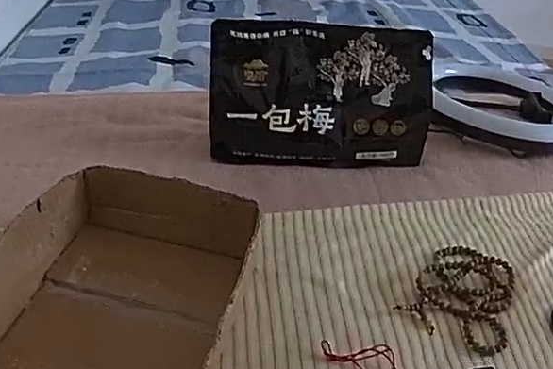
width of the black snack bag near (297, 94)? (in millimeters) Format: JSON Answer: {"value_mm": 146}
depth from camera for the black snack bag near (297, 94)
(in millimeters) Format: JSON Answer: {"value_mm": 583}
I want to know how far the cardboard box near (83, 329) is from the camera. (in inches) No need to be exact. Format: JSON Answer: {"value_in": 16}
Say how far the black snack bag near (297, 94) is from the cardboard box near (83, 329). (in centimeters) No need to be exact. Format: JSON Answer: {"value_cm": 32}
